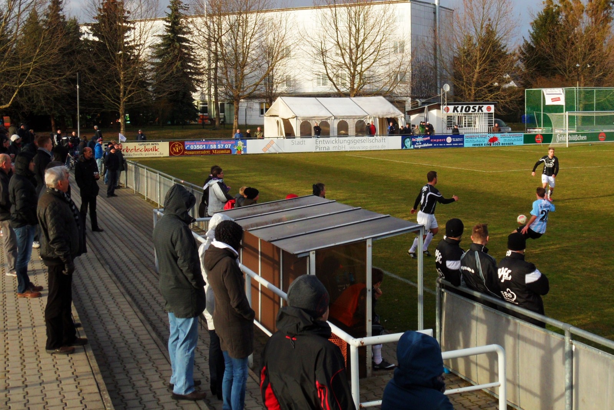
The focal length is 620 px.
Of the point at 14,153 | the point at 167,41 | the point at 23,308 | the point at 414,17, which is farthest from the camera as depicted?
the point at 414,17

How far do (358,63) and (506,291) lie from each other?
62.5 metres

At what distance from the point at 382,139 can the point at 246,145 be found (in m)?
10.4

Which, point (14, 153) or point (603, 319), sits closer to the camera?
point (603, 319)

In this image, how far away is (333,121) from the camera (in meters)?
52.1

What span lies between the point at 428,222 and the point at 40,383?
8403 mm

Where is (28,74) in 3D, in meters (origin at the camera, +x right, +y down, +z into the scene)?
(-15.65, -7.32, 35.06)

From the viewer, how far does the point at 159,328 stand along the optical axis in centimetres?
800

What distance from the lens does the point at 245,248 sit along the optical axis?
852 centimetres

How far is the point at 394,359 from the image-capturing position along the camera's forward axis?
725 centimetres

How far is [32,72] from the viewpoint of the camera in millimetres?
38031

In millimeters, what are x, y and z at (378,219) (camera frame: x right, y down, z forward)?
(850, 174, 7441)

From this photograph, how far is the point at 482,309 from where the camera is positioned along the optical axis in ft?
20.7

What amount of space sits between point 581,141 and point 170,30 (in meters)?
40.4

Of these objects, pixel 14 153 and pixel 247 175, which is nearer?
pixel 14 153

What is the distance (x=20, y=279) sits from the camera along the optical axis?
8148 mm

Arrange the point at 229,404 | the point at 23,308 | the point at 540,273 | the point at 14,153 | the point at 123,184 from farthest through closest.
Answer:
the point at 123,184, the point at 14,153, the point at 23,308, the point at 540,273, the point at 229,404

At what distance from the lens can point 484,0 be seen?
6962cm

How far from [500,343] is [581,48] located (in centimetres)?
7366

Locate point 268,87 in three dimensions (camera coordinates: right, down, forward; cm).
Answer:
(-432, -1312, 6981)

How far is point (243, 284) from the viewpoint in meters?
5.00

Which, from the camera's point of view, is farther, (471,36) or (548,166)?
(471,36)

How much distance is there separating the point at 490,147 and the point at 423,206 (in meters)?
37.2
